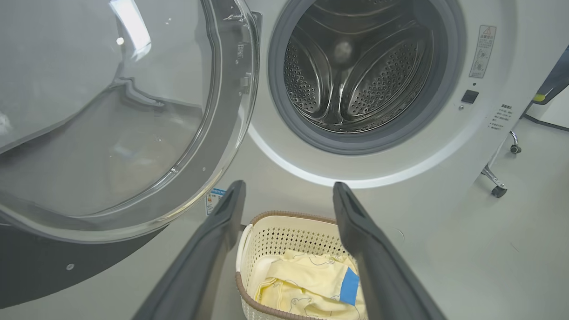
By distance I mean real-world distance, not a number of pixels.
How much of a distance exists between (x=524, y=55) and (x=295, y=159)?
0.42 metres

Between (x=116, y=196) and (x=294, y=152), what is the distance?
12.93 inches

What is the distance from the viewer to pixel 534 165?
4.476 feet

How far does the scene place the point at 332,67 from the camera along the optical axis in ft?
1.43

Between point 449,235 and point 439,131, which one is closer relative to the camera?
point 439,131

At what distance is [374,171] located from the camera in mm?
493

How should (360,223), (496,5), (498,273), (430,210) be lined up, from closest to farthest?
(360,223)
(496,5)
(430,210)
(498,273)

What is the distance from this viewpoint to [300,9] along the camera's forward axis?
1.152 ft

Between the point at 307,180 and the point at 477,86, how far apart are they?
1.153ft

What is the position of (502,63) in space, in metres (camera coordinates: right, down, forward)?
(0.344, -0.154, 0.343)

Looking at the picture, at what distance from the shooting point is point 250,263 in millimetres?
495

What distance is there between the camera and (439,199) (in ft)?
1.59

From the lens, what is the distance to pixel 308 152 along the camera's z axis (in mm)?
497

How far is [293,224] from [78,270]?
0.39 metres

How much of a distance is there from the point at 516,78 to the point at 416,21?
0.18 meters

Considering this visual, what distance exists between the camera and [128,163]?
9.84 inches

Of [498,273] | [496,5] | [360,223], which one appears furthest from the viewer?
[498,273]

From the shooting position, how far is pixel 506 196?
1012mm

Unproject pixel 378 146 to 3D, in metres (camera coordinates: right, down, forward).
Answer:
(0.189, -0.027, 0.462)

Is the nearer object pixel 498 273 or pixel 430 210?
pixel 430 210

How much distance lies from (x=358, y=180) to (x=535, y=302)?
2.019ft

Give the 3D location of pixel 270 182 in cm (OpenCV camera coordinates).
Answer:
(-3.2, 5.2, 52.9)

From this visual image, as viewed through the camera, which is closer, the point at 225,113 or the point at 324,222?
the point at 225,113
